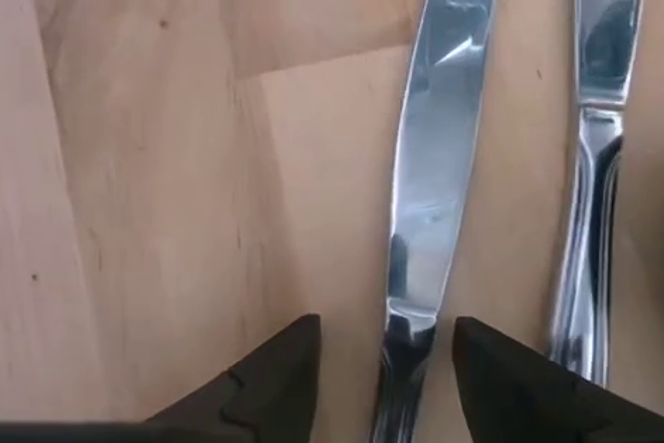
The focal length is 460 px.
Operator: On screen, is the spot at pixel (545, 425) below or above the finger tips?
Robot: below
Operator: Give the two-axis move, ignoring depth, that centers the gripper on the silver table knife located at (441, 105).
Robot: 1.1 cm right / 5.1 cm up
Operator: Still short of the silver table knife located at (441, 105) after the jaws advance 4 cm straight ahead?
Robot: no
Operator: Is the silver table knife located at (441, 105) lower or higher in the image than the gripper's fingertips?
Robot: higher
